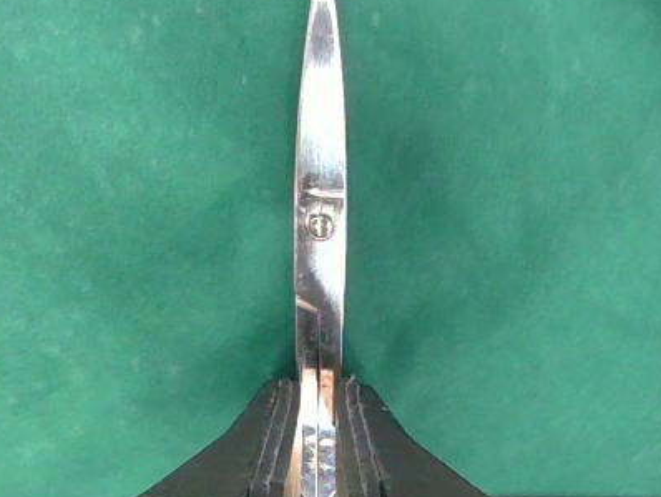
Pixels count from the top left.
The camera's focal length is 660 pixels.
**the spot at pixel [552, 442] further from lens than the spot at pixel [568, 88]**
yes

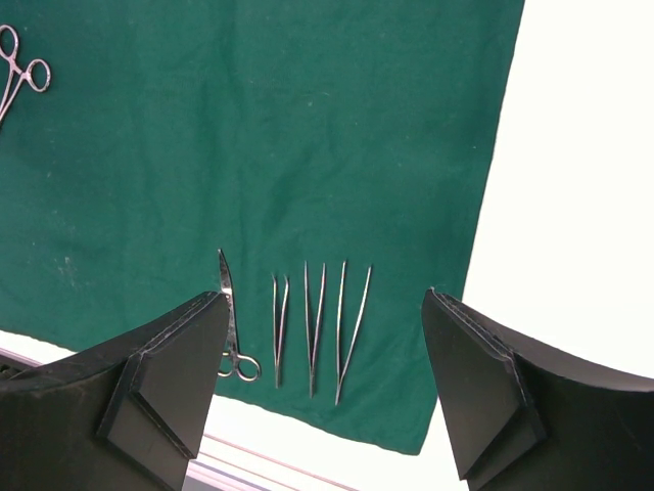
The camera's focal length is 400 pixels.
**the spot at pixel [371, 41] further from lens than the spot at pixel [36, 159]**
no

